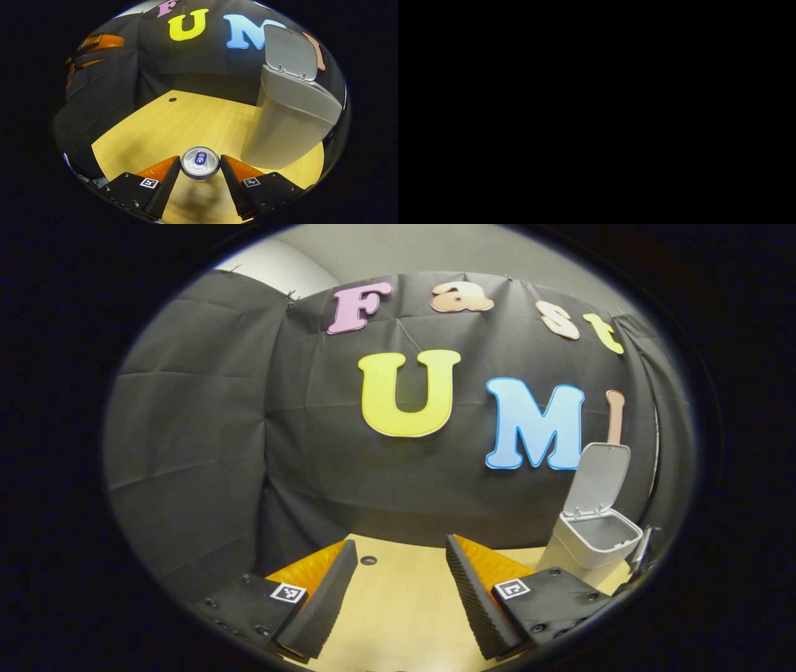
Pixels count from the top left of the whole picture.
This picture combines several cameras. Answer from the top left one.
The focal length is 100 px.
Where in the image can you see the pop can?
(200,163)

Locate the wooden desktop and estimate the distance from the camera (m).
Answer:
[174, 124], 0.414 m

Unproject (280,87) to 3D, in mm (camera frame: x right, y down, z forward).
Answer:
(130, -50, 115)

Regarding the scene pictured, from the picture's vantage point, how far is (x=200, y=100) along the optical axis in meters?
0.587

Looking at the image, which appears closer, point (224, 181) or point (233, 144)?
point (224, 181)

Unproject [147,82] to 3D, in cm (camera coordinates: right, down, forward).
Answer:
(-44.9, -31.7, 73.2)

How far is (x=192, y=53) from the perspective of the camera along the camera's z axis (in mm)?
473

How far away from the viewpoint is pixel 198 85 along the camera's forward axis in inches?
23.94

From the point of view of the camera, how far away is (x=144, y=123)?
430 mm

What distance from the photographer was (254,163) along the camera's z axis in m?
0.235

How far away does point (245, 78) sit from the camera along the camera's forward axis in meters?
0.435

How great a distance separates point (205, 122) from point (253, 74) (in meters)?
0.357

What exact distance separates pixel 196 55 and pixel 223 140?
0.518m

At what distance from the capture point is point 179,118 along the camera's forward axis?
44.8 cm

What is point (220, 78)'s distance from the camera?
0.511 meters

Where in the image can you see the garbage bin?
(286, 128)

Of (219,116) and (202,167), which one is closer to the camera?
(202,167)

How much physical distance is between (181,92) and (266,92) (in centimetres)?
62.8

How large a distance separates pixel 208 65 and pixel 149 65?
495 mm

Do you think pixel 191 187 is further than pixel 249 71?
No
